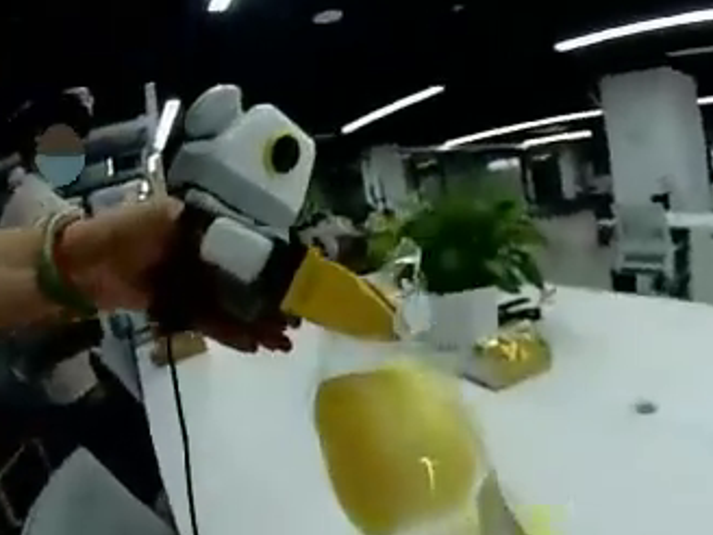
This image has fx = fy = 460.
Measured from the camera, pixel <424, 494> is 6 inches away.
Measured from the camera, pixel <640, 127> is 172 inches away.
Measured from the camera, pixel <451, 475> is 6 inches away.
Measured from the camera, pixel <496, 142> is 215 inches away.
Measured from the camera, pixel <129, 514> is 17 inches away.
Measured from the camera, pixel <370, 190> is 236 inches away.
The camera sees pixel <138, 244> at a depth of 9 inches.
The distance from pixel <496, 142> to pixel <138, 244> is 227 inches.
